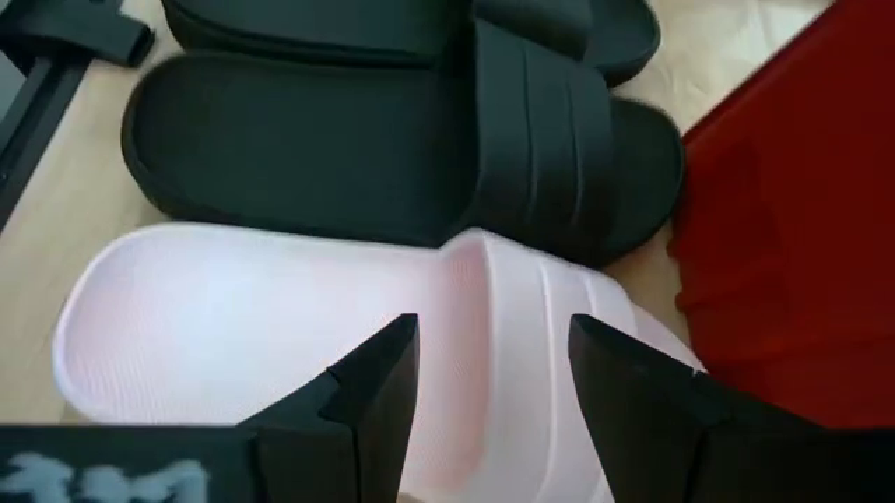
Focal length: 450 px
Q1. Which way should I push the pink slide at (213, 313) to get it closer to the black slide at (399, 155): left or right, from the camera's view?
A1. Right.

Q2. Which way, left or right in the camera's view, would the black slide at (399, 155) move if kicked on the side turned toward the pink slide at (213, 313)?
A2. Right.

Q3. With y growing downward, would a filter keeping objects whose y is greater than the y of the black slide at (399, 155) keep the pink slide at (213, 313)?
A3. Yes.

